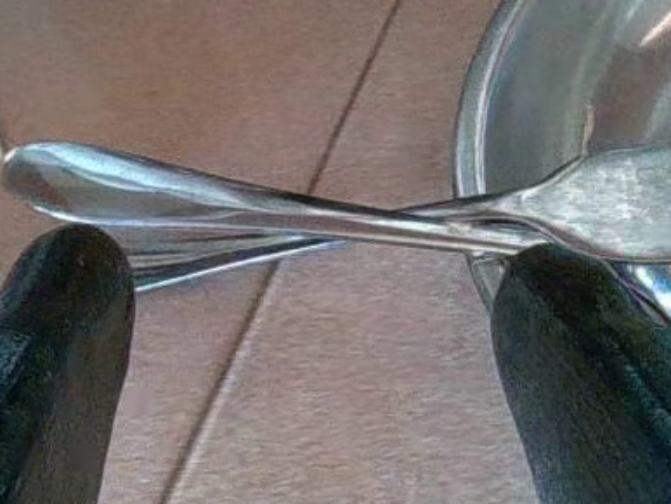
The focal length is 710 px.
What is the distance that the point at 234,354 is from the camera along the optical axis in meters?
0.155

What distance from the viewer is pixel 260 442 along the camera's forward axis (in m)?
0.143

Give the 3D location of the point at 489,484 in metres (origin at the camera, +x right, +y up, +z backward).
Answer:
(0.028, -0.042, -0.129)

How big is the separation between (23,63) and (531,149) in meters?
0.180

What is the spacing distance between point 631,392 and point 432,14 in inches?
6.36

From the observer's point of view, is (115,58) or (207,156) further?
(115,58)

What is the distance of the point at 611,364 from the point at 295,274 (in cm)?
9.6

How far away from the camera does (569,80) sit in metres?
0.157

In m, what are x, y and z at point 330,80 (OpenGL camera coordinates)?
(-0.002, 0.049, -0.201)

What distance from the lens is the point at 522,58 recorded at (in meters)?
0.155

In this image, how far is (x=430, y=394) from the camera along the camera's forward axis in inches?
5.55

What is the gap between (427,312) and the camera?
150 millimetres

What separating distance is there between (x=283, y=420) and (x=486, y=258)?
0.175 ft

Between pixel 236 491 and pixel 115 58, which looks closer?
pixel 236 491

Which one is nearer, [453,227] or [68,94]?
[453,227]

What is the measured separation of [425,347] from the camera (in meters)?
0.146

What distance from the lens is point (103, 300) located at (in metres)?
0.086
